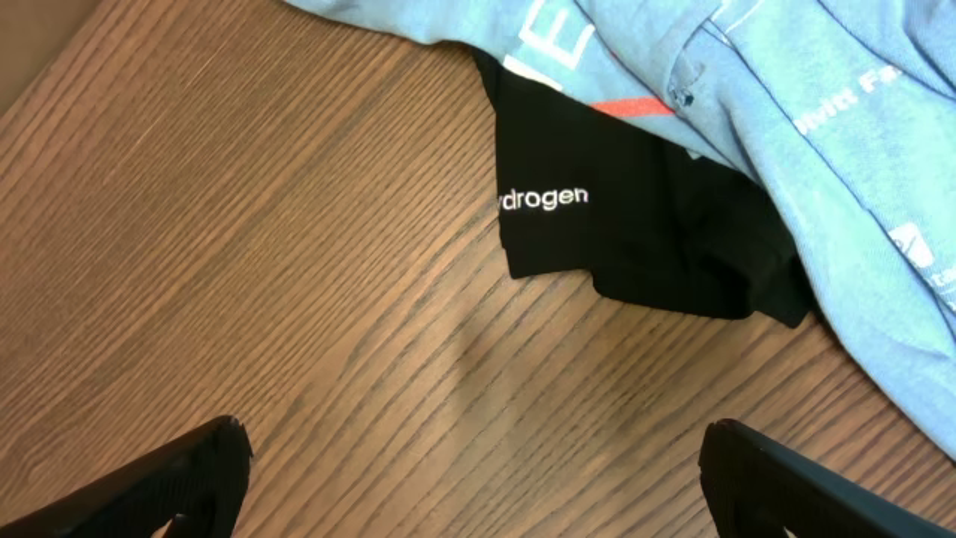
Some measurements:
How far do I shift left or right to line up with the black garment located at (665, 223) in centimetres?
Answer:
Right: 8.3 centimeters.
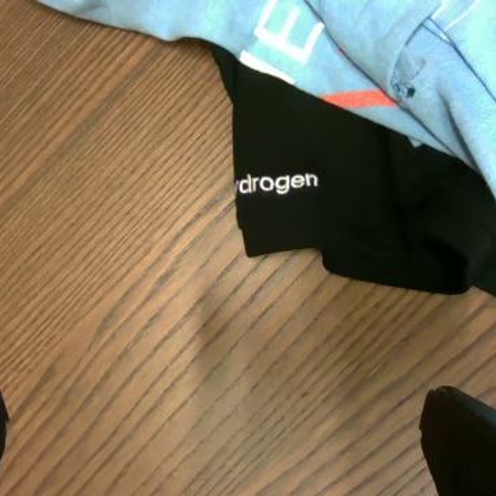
How far do I shift left or right to line up with the black garment located at (389, 205) in centimetres?
Answer:
Right: 8.3 centimeters.
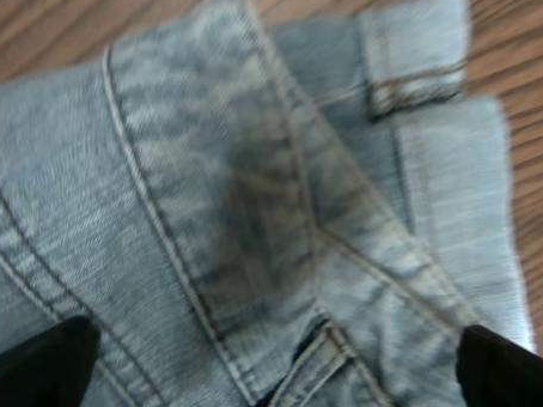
How far do I shift left or right to line up with the denim located at (189, 190) in centimetres?
Answer:
Left: 3.4 centimeters.
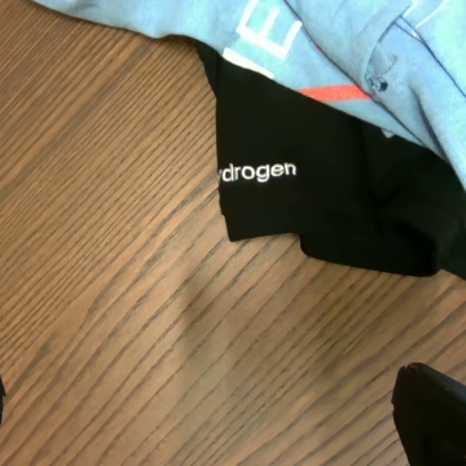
How far do I shift left or right to line up with the black garment located at (339, 185) in centimetres?
Answer:
Right: 7.2 centimeters.
